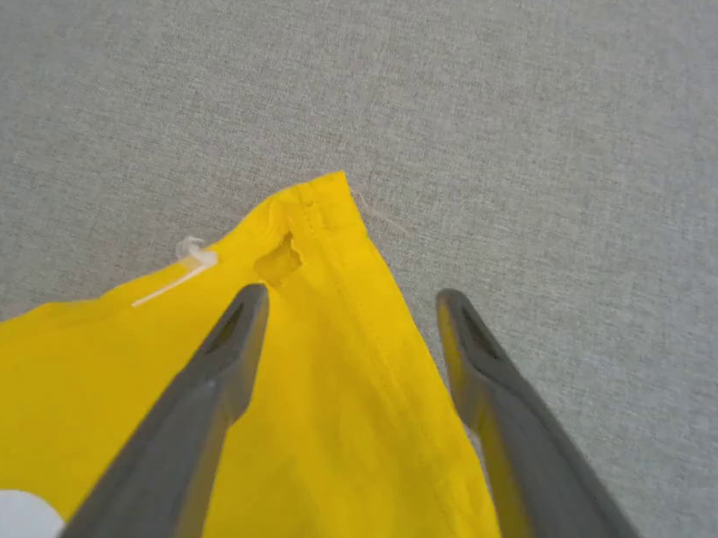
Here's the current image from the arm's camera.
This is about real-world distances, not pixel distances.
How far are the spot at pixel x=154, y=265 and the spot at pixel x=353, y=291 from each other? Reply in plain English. Straight-line distance, the spot at pixel x=154, y=265 to the spot at pixel x=353, y=291: 2.8 inches.
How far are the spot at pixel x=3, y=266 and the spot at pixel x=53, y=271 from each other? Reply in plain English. Straight-line distance, the spot at pixel x=3, y=266 to the spot at pixel x=53, y=271: 0.8 inches.
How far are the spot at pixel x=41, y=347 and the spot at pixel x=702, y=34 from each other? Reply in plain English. Straight-line distance, the spot at pixel x=41, y=347 to the spot at pixel x=702, y=34: 11.5 inches.
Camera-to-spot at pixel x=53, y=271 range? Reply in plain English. Seen from the camera, the spot at pixel x=53, y=271 lies at a depth of 5.8 inches.
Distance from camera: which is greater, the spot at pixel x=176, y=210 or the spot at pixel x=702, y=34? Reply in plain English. In terms of distance to the camera, between the spot at pixel x=176, y=210 and the spot at pixel x=702, y=34 the larger belongs to the spot at pixel x=702, y=34.
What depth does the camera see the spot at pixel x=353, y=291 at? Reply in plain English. From the lens, the spot at pixel x=353, y=291 is about 5.7 inches away.
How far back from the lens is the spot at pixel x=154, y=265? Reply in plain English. The distance from the camera to the spot at pixel x=154, y=265 is 5.8 inches.
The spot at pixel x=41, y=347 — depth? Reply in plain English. The range from the camera to the spot at pixel x=41, y=347 is 5.4 inches.
